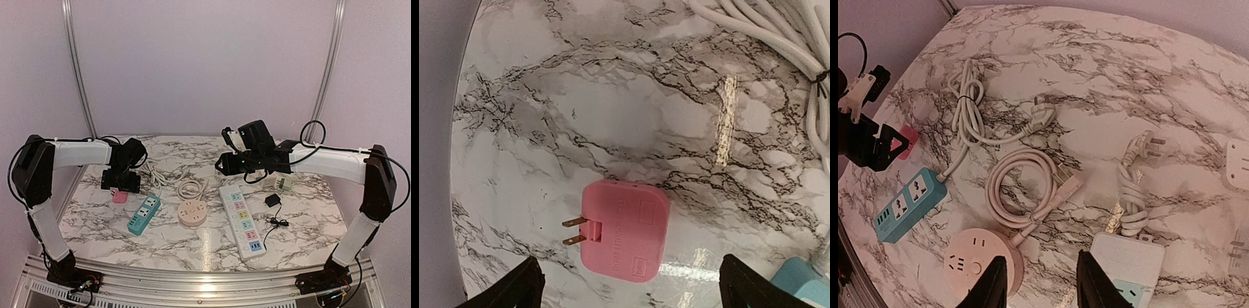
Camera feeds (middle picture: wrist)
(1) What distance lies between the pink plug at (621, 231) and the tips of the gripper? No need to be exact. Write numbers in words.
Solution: four centimetres
